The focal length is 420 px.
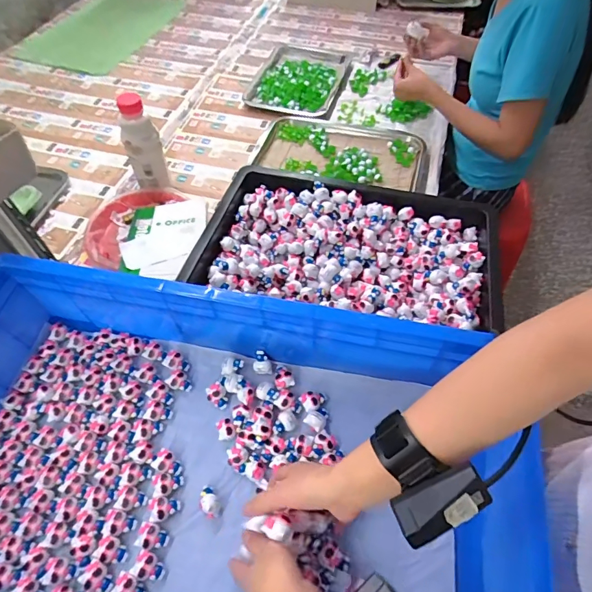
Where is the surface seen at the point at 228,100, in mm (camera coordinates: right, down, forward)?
(-176, -509, 1084)

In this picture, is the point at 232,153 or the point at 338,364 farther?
the point at 232,153

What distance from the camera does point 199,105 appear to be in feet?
3.534

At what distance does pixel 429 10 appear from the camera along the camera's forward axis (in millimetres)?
1328

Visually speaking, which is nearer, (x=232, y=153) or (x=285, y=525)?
(x=285, y=525)

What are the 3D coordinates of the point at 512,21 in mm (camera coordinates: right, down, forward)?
(392, -498, 753)

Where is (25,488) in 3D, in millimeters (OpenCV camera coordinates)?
(-327, 233, 504)

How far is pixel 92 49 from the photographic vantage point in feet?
4.238

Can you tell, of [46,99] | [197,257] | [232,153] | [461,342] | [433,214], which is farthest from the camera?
[46,99]

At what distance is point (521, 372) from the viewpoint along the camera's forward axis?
30.7cm

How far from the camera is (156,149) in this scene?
771 mm

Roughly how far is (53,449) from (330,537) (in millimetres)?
360

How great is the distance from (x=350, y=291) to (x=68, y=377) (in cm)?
42.9

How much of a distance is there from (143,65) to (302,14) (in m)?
0.566

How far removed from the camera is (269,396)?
55.7 cm

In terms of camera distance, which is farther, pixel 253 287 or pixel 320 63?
pixel 320 63

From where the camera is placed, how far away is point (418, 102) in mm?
1009

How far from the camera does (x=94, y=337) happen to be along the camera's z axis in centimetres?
61.2

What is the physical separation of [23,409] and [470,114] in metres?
0.975

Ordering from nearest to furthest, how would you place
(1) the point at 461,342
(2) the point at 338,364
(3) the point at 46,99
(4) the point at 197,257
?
(1) the point at 461,342, (2) the point at 338,364, (4) the point at 197,257, (3) the point at 46,99

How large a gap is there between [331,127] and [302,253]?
0.442 meters

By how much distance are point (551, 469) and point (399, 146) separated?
2.289 ft

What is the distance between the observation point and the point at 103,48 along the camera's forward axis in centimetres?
130.1
